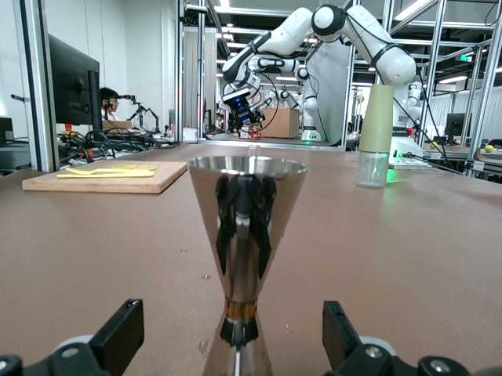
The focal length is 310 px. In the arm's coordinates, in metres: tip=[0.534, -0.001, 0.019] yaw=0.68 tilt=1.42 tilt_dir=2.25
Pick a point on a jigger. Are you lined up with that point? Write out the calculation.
Jigger: pixel (246, 193)
Going straight down, the gripper lands at: (233, 357)
Offset right in the picture ≈ 0.006 m
Offset up in the picture ≈ -0.042 m (measured in the arm's xy plane; from this camera angle, the point appears above the landing spot)
Picture right, in the arm's axes = (cos(yaw), sin(yaw)) = (cos(0.68), sin(0.68)) = (0.778, 0.629)
Picture up, in the arm's axes = (-sin(yaw), cos(yaw)) = (-0.629, 0.778)
Move = offset right × picture right + offset up × picture up = 0.006 × (0.778, 0.629) + (-0.042) × (-0.629, 0.778) = (0.031, -0.029) m
Target = tip + move = (0.534, -0.001) + (0.031, -0.029) = (0.565, -0.030) m
Length of the move = √(0.031² + (-0.029)²) = 0.042 m
Lined up (within 0.02 m)? 0.042 ≥ 0.02, so no
